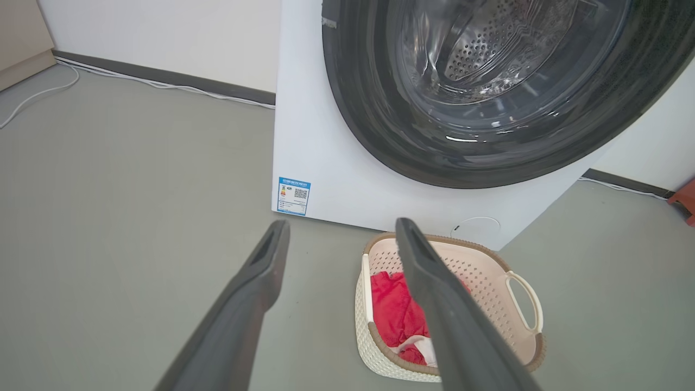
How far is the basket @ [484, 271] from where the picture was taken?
22.8 inches.

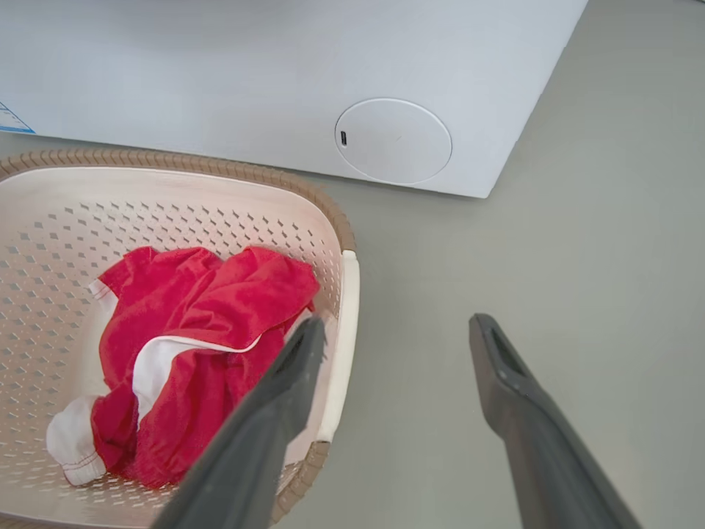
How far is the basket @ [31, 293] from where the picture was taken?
11.7 inches.

